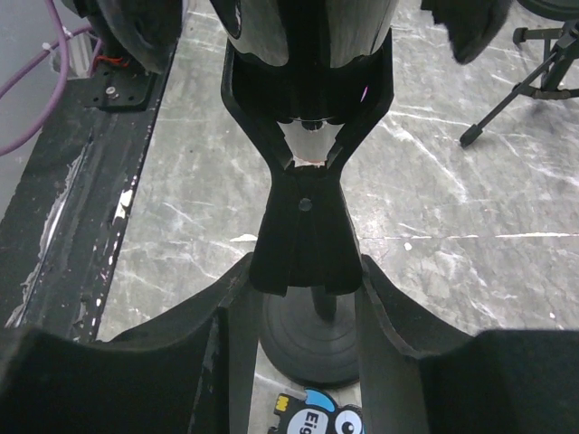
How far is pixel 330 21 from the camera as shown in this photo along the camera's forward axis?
0.253 feet

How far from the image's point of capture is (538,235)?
1.041ft

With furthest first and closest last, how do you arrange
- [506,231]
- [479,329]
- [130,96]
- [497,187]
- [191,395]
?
[130,96]
[497,187]
[506,231]
[479,329]
[191,395]

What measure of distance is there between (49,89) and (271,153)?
475 mm

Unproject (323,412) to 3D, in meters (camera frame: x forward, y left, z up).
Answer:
(0.262, -0.023, -0.132)

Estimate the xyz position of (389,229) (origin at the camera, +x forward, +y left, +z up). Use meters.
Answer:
(0.339, -0.088, -0.011)

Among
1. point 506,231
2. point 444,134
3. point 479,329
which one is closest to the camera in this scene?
point 479,329

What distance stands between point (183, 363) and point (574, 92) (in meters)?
0.430

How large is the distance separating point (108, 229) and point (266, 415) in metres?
0.220

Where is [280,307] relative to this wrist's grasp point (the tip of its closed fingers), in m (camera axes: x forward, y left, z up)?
(0.163, 0.014, -0.054)

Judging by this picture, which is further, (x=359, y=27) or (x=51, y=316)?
(x=51, y=316)

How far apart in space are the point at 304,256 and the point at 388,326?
0.045m

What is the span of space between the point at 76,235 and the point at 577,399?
1.340ft

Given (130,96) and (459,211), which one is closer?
(459,211)

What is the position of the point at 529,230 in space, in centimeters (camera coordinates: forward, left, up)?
(32.1, -20.8, -1.1)

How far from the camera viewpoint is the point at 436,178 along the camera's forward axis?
0.357 m

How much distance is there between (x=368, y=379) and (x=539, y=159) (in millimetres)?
352

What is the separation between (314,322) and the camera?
0.987 ft

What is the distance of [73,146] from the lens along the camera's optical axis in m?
0.426

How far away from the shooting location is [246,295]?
0.110m

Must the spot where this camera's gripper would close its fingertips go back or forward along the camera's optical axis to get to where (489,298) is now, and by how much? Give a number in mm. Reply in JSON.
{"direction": "forward", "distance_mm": 150}

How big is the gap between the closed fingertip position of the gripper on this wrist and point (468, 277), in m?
0.214

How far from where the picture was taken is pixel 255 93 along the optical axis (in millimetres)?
100

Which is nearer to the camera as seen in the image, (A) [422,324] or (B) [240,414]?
(A) [422,324]

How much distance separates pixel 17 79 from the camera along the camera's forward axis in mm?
487

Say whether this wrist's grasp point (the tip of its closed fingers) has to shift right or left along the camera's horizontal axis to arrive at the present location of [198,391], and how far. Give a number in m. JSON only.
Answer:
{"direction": "left", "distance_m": 0.024}

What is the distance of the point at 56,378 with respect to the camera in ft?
0.135
